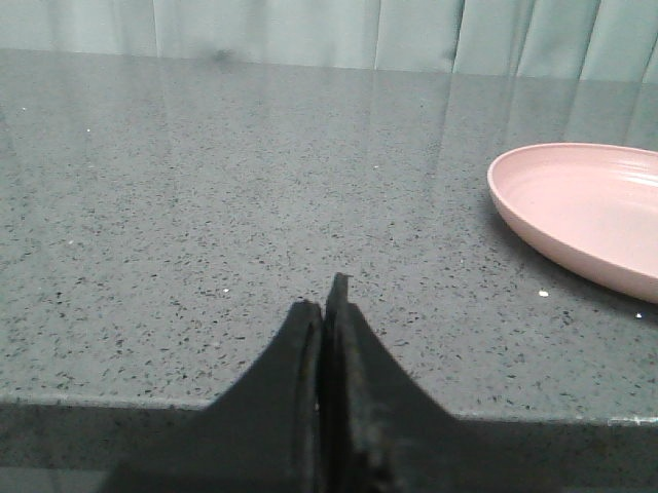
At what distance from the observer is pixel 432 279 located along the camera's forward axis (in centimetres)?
26.3

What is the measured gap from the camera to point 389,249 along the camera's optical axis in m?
0.290

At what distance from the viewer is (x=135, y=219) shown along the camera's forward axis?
12.16 inches

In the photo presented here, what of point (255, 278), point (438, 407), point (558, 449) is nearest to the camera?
point (438, 407)

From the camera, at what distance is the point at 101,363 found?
0.663ft

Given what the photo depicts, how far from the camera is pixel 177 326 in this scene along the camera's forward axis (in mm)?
223

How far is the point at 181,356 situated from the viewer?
0.678ft

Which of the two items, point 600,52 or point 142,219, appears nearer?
point 142,219

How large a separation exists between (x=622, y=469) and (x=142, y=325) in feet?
0.666

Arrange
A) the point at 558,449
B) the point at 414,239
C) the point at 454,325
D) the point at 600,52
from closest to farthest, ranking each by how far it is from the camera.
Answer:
the point at 558,449 → the point at 454,325 → the point at 414,239 → the point at 600,52

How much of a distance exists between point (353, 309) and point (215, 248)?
0.603 feet

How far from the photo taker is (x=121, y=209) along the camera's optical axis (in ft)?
1.051

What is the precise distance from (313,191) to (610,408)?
0.223 m

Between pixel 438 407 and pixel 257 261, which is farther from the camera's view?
pixel 257 261

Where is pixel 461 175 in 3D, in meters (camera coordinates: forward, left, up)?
(0.397, -0.103, 0.038)

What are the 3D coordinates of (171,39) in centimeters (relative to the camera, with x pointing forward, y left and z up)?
(73.2, 22.9, 26.6)

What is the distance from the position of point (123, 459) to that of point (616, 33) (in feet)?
2.660

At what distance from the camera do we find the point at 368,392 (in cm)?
7.7

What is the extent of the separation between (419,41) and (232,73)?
0.896 ft

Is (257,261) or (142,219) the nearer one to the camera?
(257,261)

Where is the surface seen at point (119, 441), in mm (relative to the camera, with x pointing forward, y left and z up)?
(190, 79, -81)

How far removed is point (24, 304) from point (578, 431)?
0.240 m

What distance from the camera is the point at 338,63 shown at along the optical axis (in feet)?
2.455
